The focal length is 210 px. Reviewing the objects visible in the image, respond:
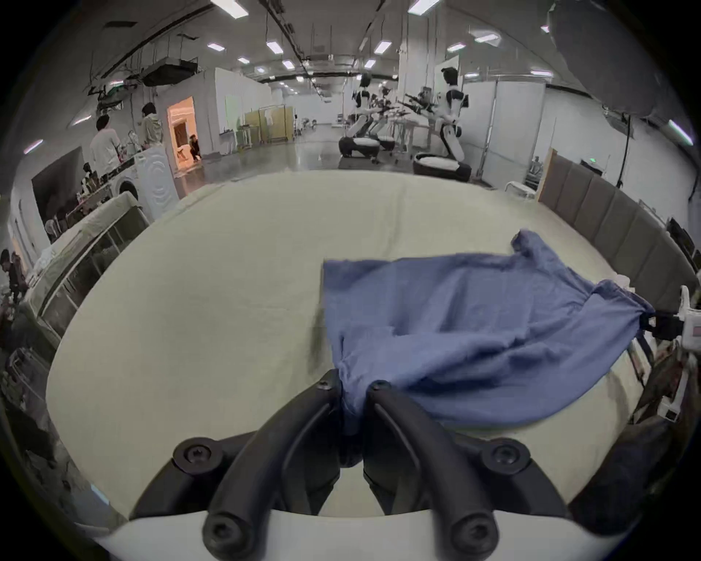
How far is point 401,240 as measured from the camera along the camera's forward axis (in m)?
0.423

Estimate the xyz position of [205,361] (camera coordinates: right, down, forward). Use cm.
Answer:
(-19.0, 10.5, 21.5)

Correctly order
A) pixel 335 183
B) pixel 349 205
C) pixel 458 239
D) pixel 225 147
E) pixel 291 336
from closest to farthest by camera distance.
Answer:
pixel 291 336
pixel 458 239
pixel 349 205
pixel 335 183
pixel 225 147

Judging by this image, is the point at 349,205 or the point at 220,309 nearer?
the point at 220,309

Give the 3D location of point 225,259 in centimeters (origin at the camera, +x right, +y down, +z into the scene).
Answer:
(-25.4, -4.3, 36.8)

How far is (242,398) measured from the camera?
18.8cm

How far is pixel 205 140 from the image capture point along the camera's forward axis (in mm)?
4404

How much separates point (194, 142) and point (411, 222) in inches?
309.72

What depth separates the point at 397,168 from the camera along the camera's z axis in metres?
2.851

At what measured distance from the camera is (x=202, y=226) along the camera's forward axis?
1.588 feet

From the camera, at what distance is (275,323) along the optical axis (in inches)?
10.51

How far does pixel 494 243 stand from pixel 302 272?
0.461 m

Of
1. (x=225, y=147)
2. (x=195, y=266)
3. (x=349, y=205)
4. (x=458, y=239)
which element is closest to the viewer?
(x=195, y=266)

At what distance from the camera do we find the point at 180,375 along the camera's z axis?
19.5 centimetres

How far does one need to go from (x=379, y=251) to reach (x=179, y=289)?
0.393 meters

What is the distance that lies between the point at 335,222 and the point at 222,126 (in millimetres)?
7128

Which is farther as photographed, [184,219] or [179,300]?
[184,219]

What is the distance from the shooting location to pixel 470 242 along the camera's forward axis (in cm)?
43.4

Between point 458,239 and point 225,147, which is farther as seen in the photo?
point 225,147

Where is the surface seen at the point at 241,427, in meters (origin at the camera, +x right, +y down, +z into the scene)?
(-0.116, 0.155, 0.165)

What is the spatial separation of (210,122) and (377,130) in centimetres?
501.8

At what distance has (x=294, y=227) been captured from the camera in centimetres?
45.5

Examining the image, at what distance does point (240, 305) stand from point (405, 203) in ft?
1.711
